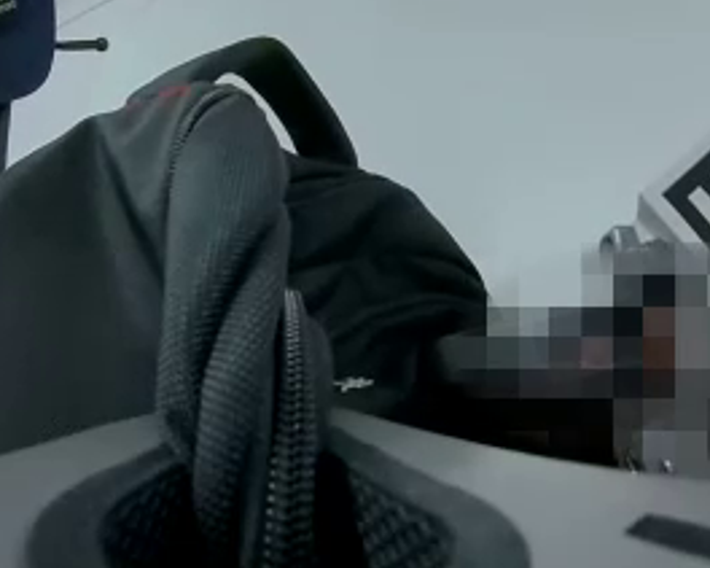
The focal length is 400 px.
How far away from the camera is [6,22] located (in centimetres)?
23.6

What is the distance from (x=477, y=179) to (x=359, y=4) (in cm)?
60.4

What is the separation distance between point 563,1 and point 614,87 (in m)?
0.248

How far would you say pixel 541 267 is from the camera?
3.222 feet

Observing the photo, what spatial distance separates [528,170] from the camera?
957 mm

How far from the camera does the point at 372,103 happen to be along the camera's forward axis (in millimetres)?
1051

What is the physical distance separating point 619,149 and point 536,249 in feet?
0.998

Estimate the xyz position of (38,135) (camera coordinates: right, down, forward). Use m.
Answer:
(-1.643, -0.745, 1.607)

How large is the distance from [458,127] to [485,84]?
0.422 ft

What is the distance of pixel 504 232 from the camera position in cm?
99.9

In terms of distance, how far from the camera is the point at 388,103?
3.399 ft

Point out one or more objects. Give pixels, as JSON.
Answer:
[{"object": "backpack", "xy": [313, 278]}]

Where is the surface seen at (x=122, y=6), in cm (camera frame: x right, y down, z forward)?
(-97.0, -120.3, 129.8)

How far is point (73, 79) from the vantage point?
57.31 inches

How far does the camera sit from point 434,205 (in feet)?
3.423
